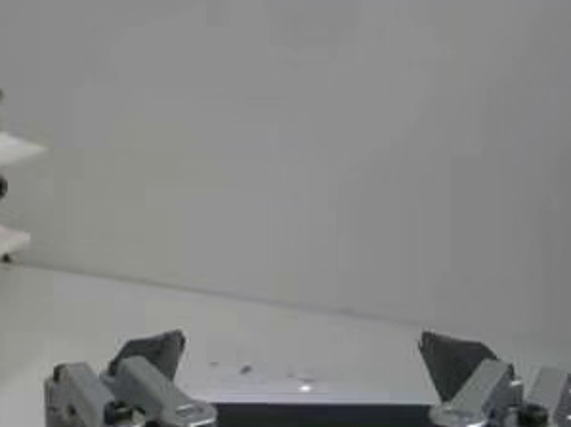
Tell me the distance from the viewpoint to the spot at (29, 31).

67.3 cm.

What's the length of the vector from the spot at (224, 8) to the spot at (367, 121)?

18.4 cm.

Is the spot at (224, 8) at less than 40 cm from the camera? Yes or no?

No.

